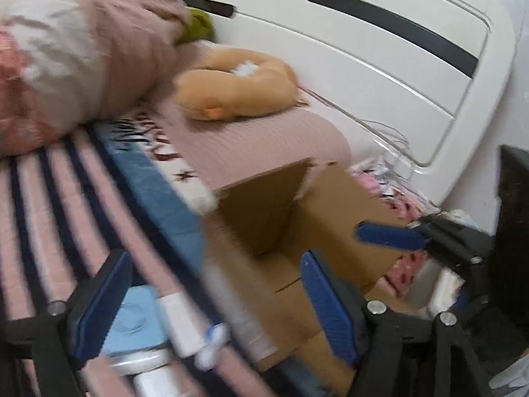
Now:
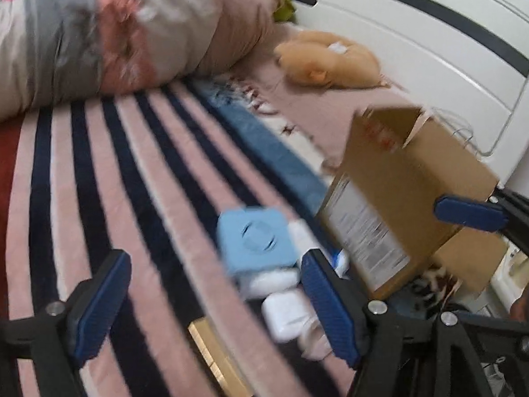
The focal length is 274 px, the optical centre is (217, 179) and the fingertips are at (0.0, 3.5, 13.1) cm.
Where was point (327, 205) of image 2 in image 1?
[211, 267]
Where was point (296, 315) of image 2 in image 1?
[165, 391]
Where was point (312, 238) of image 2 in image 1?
[189, 310]
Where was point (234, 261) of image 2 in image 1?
[108, 343]
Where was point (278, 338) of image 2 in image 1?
out of view
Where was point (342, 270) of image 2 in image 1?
[219, 343]
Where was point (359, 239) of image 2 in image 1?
[244, 304]
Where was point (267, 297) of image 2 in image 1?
[139, 375]
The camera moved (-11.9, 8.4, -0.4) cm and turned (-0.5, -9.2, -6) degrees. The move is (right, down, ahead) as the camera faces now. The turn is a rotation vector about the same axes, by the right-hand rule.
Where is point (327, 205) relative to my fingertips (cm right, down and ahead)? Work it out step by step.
In image 1: (211, 267)
Lens distortion: too large to triangulate
Depth: about 33.3 cm
Right of the camera: about 14.2 cm
Down from the camera: about 3.4 cm
Offset = (right, down, depth) - fingertips = (14.2, 3.4, 33.3) - (0.0, 3.5, 13.1) = (14.2, -0.1, 20.2) cm
If I closed now, would that point be between the fingertips? no
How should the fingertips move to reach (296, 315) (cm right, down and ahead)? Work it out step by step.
In image 1: (165, 391)
Lens distortion: too large to triangulate
Depth: about 23.4 cm
Right of the camera: about 7.6 cm
Down from the camera: about 13.1 cm
Offset = (right, down, depth) - fingertips = (7.6, 13.1, 23.4) - (0.0, 3.5, 13.1) = (7.6, 9.6, 10.3) cm
If I closed now, would that point be between the fingertips? no
